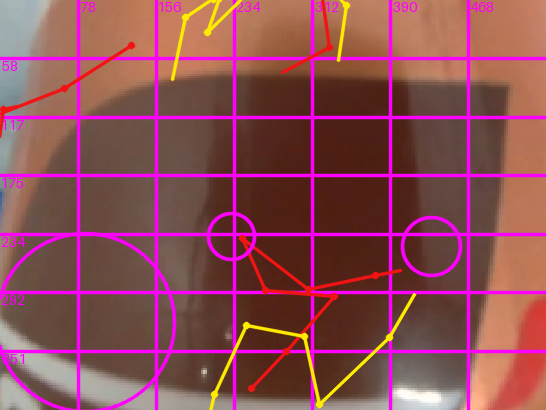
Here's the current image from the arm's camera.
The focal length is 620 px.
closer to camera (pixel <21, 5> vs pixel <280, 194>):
Pixel <280, 194>
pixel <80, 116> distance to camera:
55 millimetres
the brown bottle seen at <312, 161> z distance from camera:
48 millimetres
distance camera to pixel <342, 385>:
47 millimetres
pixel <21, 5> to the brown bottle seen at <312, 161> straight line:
385 millimetres
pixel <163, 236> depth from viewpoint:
50 millimetres
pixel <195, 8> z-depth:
51 millimetres
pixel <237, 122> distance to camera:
49 millimetres
